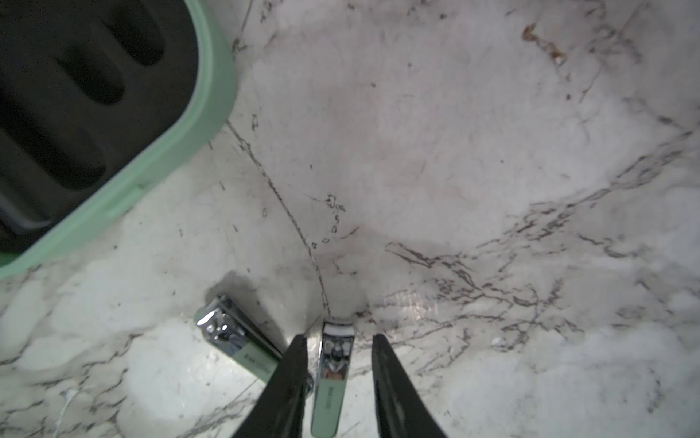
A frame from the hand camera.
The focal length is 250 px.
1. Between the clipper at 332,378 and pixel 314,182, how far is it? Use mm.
72 millimetres
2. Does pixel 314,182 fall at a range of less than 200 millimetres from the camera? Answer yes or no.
Yes
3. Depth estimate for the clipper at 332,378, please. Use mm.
96 millimetres
